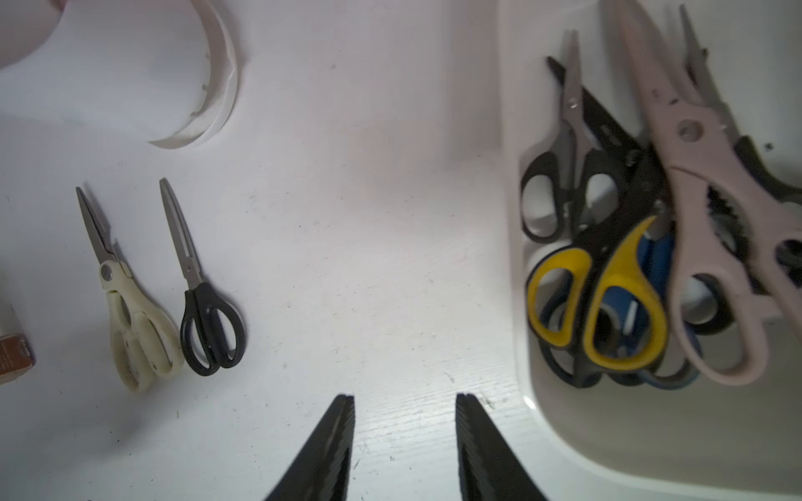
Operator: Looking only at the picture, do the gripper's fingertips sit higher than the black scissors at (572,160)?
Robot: No
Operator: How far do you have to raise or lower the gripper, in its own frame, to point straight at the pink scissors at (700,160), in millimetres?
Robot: Up by 63mm
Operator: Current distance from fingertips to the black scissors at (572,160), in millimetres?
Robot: 161mm
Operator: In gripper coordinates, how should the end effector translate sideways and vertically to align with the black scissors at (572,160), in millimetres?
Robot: Right by 102mm, up by 57mm
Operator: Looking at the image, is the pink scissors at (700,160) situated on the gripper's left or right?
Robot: Right
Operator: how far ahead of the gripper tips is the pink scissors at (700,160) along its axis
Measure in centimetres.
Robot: 7.8cm
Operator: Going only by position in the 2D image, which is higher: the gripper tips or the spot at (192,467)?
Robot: The gripper tips
